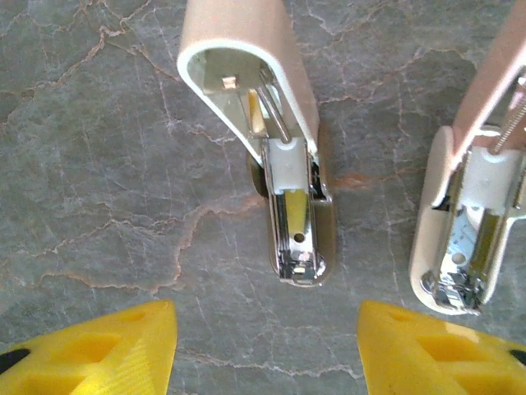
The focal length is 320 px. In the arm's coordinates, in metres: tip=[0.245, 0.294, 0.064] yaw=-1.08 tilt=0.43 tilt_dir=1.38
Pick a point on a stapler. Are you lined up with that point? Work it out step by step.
Stapler: at (473, 193)
Going straight down, the gripper lands at: (297, 269)
Offset right in the image ≈ 0.056 m
Offset up in the image ≈ 0.035 m
Image right, in the arm's axes = (cos(yaw), sin(yaw)) = (cos(-1.08), sin(-1.08)) = (0.471, -0.882)
Image up, in the arm's axes = (-sin(yaw), cos(yaw)) = (0.882, 0.471)
Move = offset right * image right + offset up * image up = 0.056 * (0.471, -0.882) + 0.035 * (0.882, 0.471) = (0.057, -0.033) m
New position = tip + move = (0.245, 0.294) + (0.057, -0.033) = (0.302, 0.261) m
Distance to move = sqrt(0.057^2 + (-0.033)^2) = 0.066 m
Lined up (within 0.02 m)? 0.066 >= 0.02, so no
